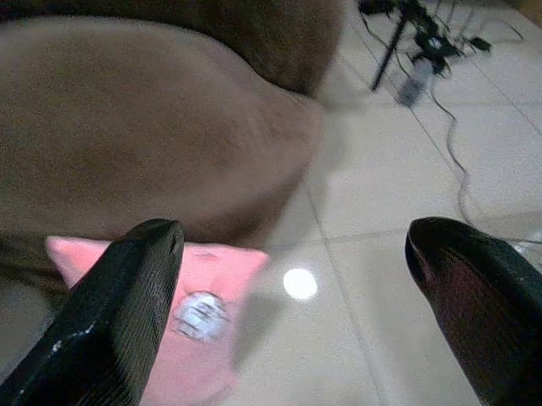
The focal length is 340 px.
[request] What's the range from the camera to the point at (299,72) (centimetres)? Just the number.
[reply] 66.5
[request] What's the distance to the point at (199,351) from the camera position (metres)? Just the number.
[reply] 0.570
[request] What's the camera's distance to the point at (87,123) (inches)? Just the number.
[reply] 20.5
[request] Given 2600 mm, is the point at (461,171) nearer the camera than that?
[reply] Yes.
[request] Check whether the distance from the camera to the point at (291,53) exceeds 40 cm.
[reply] Yes.
